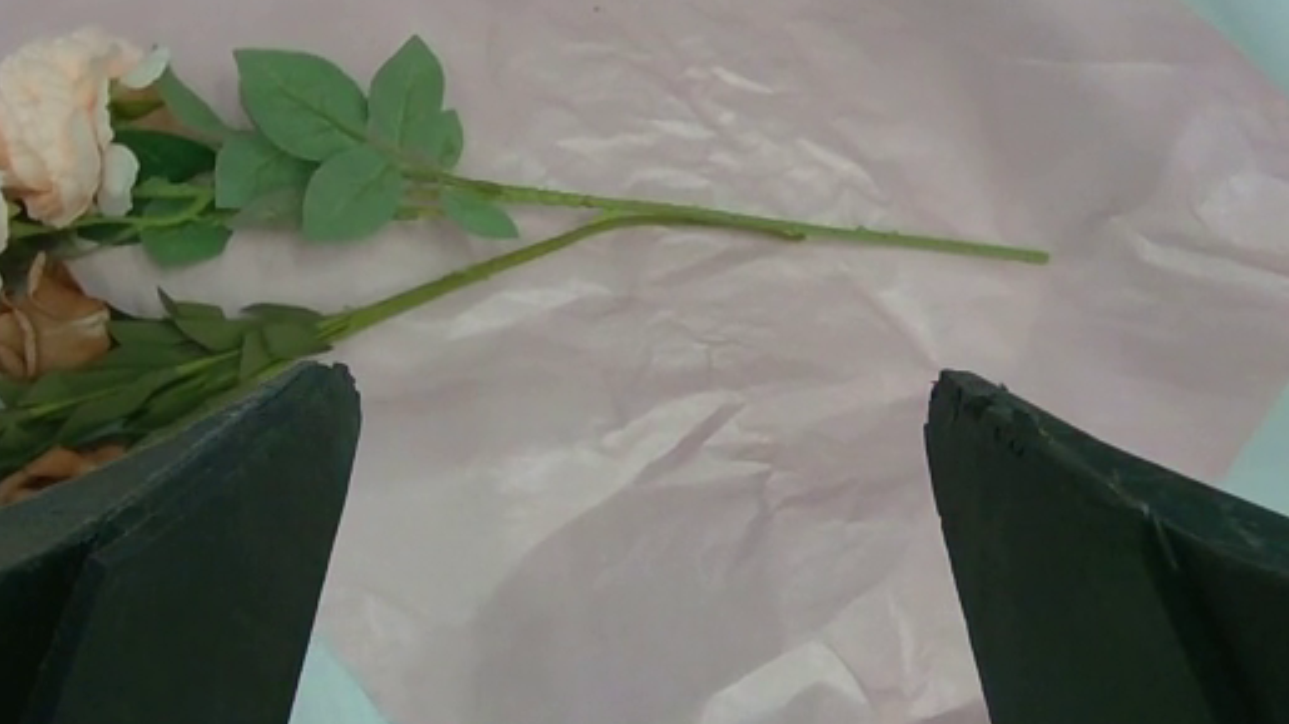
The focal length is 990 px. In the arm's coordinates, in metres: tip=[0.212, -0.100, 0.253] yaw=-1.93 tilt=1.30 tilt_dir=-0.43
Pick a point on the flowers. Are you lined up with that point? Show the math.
Flowers: at (336, 161)
Spot straight below the gripper: (490, 570)
Error right in the picture ≈ -0.069 m
Error up in the picture ≈ 0.138 m
Picture right, in the arm's axes = (cos(yaw), sin(yaw)) = (cos(-1.93), sin(-1.93)) = (-0.352, -0.936)
Picture up, in the arm's axes = (-sin(yaw), cos(yaw)) = (0.936, -0.352)
Move = error right * picture right + error up * picture up = -0.069 * (-0.352, -0.936) + 0.138 * (0.936, -0.352) = (0.153, 0.016) m
Target = tip + move = (0.212, -0.100) + (0.153, 0.016) = (0.365, -0.084) m
Length of the move = sqrt(0.153^2 + 0.016^2) = 0.154 m
Lined up (within 0.02 m)? 0.154 >= 0.02, so no
